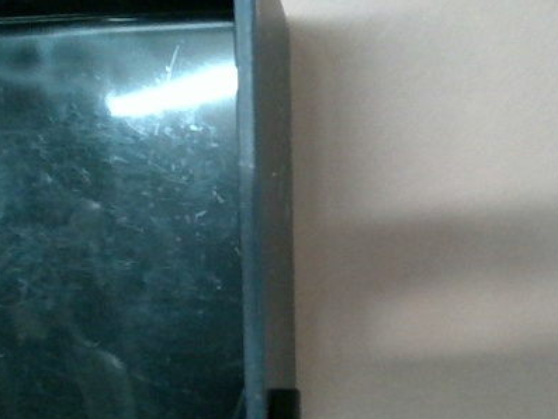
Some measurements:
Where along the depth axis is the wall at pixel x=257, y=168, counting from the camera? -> 0.108 m
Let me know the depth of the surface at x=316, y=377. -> 0.237 m
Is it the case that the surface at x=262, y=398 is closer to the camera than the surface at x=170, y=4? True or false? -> True
